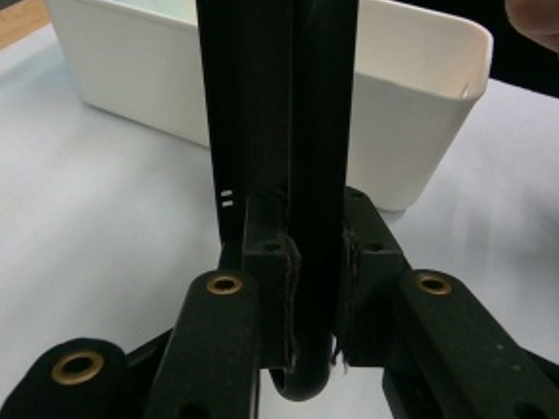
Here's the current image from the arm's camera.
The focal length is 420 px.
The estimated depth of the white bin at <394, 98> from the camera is 21.1 centimetres.
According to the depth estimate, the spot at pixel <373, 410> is 19.6 centimetres from the camera.
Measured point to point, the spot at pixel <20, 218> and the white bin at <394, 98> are 22.5 centimetres apart.
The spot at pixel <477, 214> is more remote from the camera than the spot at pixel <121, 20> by 4.4 centimetres.
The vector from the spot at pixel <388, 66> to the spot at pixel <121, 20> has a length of 18.1 centimetres.
